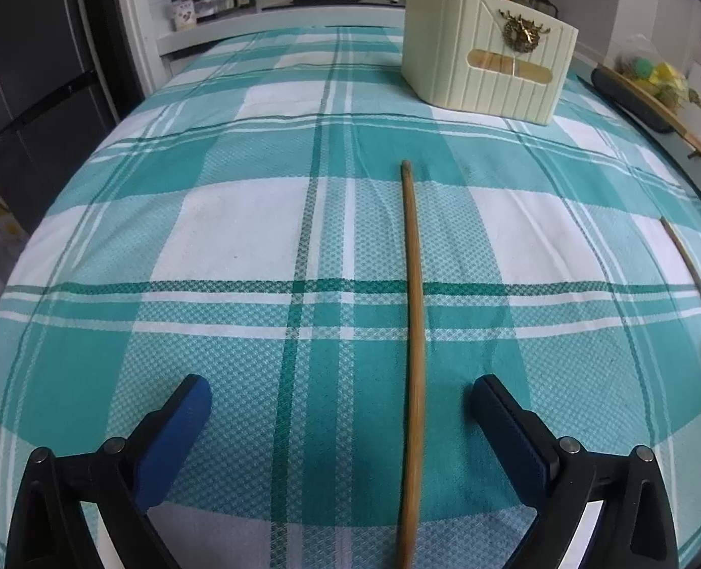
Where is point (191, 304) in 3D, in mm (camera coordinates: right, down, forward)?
(-72, 9, 129)

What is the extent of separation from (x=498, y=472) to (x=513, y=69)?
31.0 centimetres

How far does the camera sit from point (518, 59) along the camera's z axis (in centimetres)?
19.9

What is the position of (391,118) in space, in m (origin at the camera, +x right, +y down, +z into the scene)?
(0.035, -0.138, 0.232)

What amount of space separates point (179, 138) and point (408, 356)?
0.830 ft

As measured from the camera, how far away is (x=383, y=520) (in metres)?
0.082

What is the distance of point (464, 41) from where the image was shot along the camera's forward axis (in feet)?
0.631

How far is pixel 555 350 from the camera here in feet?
0.387

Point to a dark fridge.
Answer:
[30, 83]

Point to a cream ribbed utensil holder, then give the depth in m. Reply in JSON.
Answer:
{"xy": [489, 58], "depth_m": 0.203}

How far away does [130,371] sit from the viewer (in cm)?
10.8

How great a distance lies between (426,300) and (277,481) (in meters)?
0.094

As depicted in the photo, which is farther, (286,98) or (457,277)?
(286,98)

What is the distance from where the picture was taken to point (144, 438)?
2.54 inches

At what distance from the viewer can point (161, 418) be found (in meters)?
0.074

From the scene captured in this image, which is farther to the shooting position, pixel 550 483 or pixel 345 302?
pixel 345 302

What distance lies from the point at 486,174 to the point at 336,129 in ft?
0.378

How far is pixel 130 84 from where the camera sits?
1.603ft

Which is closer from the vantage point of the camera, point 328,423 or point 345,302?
point 328,423
